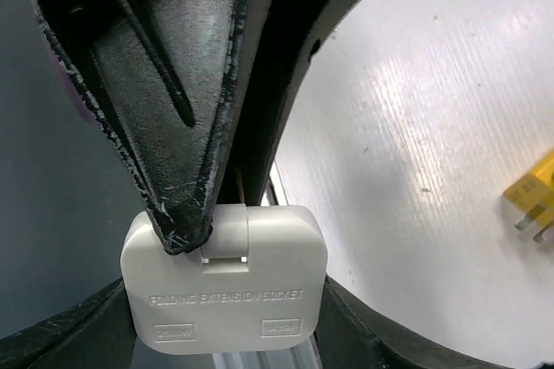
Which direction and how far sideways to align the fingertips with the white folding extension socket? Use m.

0.006 m to the right

